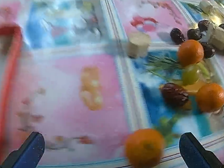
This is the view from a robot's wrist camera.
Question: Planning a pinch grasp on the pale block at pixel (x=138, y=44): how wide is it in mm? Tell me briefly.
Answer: The pale block at pixel (x=138, y=44) has a width of 25 mm.

